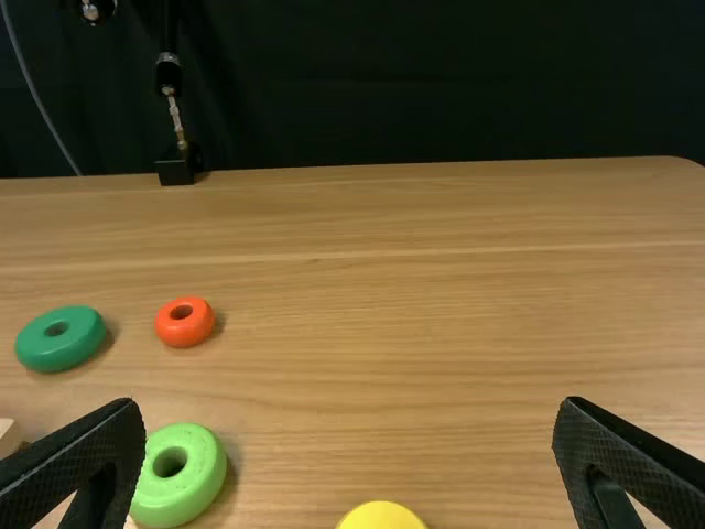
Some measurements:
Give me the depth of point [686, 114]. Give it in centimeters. about 63.0 centimeters
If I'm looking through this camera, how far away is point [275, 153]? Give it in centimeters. about 69.3 centimeters
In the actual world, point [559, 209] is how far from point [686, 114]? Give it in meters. about 0.352 meters
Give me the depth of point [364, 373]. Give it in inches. about 11.5 inches
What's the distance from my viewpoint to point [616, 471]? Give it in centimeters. about 7.3 centimeters
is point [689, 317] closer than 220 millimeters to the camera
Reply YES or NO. NO
